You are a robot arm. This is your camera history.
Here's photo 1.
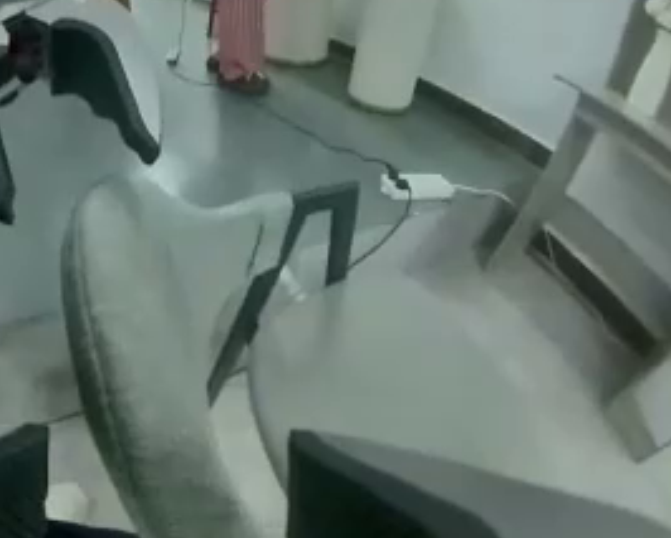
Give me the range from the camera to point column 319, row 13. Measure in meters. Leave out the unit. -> 1.93
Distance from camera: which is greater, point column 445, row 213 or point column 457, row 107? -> point column 457, row 107
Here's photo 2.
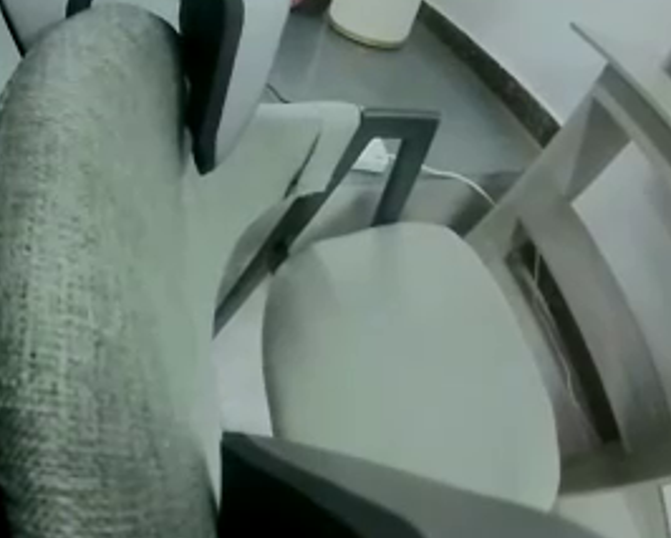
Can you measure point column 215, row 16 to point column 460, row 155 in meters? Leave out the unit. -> 1.06
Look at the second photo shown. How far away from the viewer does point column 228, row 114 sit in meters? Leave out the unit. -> 0.15
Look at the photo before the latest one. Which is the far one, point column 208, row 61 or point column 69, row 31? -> point column 208, row 61
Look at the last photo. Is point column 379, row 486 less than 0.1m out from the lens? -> yes
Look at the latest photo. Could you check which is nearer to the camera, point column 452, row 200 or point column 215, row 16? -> point column 215, row 16
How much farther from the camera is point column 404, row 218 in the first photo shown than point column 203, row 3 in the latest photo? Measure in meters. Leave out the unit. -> 1.06
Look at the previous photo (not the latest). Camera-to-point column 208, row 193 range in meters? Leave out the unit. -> 1.08
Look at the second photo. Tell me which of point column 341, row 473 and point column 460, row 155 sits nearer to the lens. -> point column 341, row 473
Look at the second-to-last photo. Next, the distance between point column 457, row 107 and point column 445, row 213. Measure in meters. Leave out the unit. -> 0.91
